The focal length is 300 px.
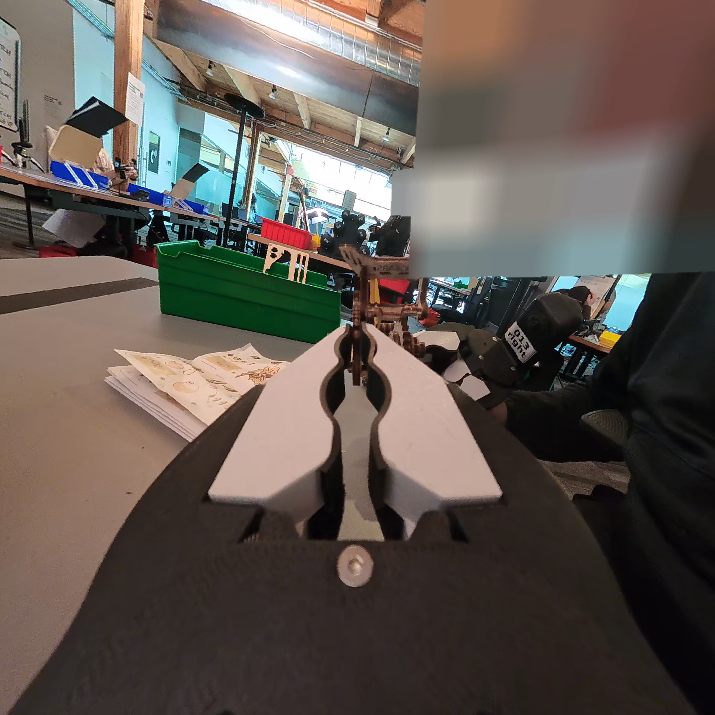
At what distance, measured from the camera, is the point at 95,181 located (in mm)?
2232

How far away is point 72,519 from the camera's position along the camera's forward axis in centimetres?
16.3

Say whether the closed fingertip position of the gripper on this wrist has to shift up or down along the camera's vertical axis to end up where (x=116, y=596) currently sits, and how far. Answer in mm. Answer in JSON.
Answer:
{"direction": "down", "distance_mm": 54}

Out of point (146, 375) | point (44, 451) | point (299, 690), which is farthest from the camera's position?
point (146, 375)

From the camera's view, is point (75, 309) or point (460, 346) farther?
point (75, 309)

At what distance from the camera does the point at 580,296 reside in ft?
6.834

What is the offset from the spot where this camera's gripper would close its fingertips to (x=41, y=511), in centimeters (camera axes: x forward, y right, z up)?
(1.1, -17.1, -9.9)

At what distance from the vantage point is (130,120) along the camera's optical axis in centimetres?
338.1

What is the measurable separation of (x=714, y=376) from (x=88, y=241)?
391.8 centimetres

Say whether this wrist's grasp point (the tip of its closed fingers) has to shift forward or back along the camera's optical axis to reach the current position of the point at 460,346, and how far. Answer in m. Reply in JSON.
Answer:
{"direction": "forward", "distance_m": 0.183}

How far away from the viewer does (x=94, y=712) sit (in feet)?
0.118

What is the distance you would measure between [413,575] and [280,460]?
0.037 m

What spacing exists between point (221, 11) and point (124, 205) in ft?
9.336

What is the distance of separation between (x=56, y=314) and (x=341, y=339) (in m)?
0.446

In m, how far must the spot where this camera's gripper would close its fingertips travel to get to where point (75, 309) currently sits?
0.451

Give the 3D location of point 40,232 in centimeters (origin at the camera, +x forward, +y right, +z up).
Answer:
(338.6, -357.5, 140.6)

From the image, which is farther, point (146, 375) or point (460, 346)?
point (460, 346)

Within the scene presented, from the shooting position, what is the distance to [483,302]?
132.69 inches

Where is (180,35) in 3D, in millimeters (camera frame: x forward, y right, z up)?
(3389, -2005, 3641)

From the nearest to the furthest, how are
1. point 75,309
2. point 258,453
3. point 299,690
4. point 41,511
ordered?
1. point 299,690
2. point 258,453
3. point 41,511
4. point 75,309

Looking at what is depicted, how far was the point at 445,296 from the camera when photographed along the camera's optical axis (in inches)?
182.63

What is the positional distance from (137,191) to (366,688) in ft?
11.101

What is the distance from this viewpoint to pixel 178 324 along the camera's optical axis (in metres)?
0.454

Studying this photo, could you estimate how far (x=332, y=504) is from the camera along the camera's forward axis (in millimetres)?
213

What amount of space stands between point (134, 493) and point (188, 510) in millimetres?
172

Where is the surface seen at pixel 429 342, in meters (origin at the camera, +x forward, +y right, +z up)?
(0.314, 0.075, 0.016)

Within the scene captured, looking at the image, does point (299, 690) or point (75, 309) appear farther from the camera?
point (75, 309)
